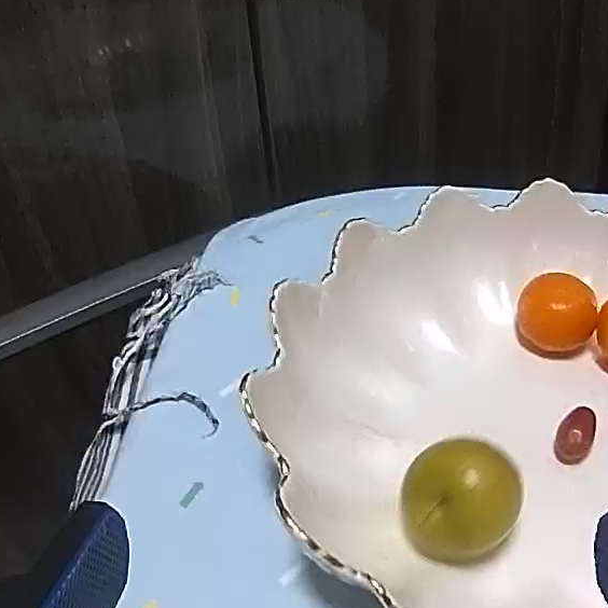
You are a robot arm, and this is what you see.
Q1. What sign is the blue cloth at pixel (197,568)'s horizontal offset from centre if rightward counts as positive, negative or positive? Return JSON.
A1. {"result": "negative"}

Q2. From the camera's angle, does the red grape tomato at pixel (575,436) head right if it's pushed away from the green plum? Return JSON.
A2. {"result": "yes"}

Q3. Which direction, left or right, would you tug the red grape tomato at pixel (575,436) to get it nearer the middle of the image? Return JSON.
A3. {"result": "left"}

